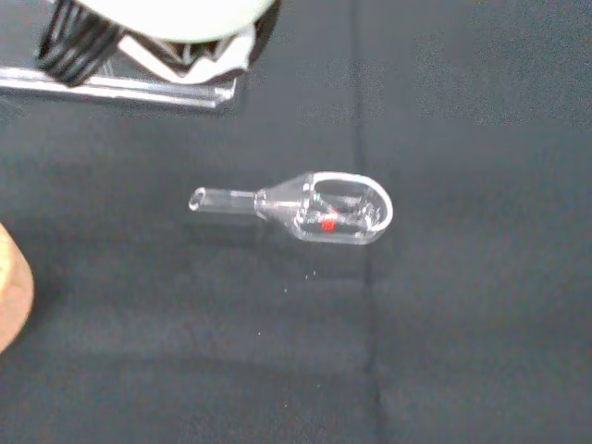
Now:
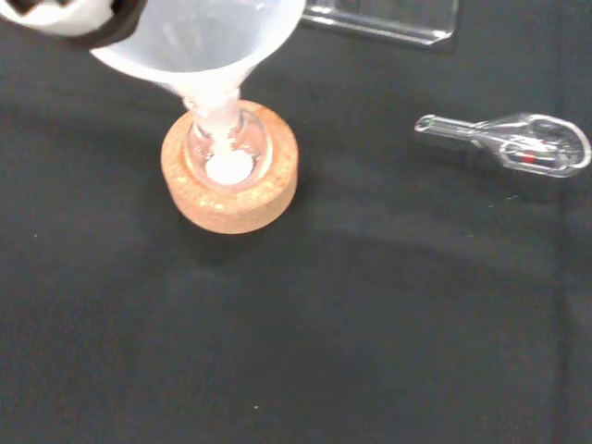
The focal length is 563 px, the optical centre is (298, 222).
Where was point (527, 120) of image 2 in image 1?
[318, 181]
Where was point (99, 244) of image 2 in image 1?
out of view
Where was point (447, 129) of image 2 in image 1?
[226, 203]
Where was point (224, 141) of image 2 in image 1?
out of view
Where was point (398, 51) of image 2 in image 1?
[174, 117]
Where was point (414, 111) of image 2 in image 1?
[192, 185]
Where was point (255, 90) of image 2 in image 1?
out of view
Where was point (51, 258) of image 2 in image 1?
out of view
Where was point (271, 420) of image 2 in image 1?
out of view
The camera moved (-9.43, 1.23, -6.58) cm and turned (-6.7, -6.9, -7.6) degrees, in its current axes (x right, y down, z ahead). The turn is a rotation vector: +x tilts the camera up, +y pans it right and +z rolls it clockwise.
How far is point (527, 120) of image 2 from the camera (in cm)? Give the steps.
Same point in image 1: (318, 181)
Lens distortion: small
With the camera's turn undone = (318, 181) rotated by (6.7, 6.9, 7.6) degrees = (397, 121)
Disparity in x = 397 - 527 = -130 px
Pixels from centre = 397 - 298 = 99 px
Depth = (focal length * move right - pixels from centre * move ahead) / disparity = (563 * (-9.43) - 99 * (-6.58)) / (-130) = (-5309.09 - (-651.42)) / (-130) = -4657.67 / (-130) = 35.8 cm
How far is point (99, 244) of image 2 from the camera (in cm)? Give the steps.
Same point in image 1: out of view, so can't triangulate
Estimated depth ~ 33.1 cm
